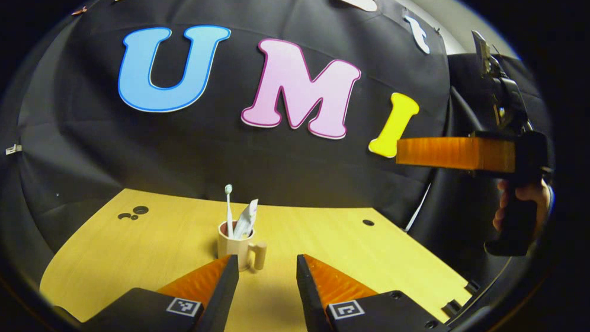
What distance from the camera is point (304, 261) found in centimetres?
13.6

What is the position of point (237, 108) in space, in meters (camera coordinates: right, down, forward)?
(-0.153, -0.181, 0.478)

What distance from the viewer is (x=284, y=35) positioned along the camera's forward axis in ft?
1.43

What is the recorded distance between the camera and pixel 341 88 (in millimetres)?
554

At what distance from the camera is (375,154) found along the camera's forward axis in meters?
0.69

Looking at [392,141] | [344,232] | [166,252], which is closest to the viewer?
[166,252]

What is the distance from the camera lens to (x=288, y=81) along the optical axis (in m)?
0.49

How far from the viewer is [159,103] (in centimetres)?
38.8

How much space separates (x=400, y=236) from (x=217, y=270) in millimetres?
751

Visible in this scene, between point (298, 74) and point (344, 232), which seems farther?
point (344, 232)

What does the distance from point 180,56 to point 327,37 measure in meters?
0.45

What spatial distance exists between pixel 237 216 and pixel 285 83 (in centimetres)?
47.6

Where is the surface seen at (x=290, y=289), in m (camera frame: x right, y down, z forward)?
(0.000, 0.291, 0.318)

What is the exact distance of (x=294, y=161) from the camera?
0.60 meters

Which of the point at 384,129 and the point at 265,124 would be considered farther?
the point at 384,129

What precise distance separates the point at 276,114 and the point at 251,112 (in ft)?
0.23

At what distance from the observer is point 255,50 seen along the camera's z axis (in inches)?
16.94

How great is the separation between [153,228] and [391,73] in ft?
3.16

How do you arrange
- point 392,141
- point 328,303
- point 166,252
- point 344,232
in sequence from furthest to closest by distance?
point 392,141 > point 344,232 > point 166,252 > point 328,303

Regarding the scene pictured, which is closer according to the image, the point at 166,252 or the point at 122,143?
the point at 166,252

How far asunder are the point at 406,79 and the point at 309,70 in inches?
16.63

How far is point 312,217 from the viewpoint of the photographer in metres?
0.66

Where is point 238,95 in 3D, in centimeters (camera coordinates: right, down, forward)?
(-14.7, -22.0, 46.4)
